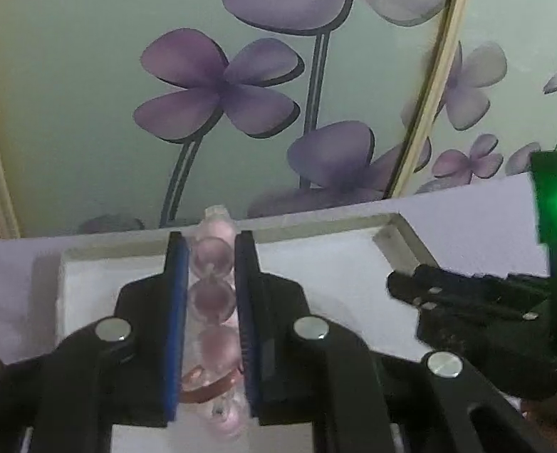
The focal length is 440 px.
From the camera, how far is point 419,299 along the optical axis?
254 millimetres

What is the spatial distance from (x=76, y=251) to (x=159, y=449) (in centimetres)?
16.1

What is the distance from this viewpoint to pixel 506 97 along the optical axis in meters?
1.004

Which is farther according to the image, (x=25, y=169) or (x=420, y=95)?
(x=420, y=95)

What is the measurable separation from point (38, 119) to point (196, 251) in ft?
1.948

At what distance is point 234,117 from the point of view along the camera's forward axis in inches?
28.00

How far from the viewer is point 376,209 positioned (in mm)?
446

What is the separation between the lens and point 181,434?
25.1cm

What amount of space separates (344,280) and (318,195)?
566 mm

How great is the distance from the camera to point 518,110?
1.066m

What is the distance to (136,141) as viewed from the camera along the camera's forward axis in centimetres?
67.7

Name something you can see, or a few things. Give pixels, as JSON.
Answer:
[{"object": "pink bead bracelet", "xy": [213, 301]}]

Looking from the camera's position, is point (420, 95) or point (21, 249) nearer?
point (21, 249)

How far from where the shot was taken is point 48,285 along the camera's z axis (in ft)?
1.003

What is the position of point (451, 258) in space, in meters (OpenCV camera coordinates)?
(0.172, 0.038, 0.411)

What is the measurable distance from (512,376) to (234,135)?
64.4 cm

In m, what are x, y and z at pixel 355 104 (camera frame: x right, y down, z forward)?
(0.146, -0.221, 0.784)

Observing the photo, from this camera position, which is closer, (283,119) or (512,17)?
(283,119)
